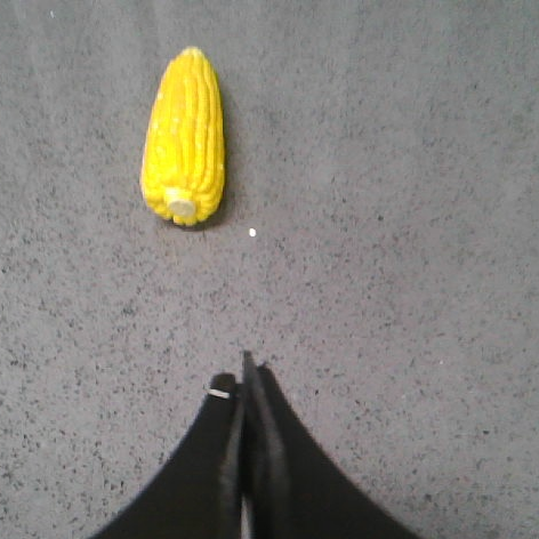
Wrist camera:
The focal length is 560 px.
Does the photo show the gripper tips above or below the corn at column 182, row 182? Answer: below
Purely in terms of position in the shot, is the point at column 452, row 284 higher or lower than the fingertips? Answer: higher
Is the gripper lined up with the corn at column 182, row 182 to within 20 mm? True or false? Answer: false
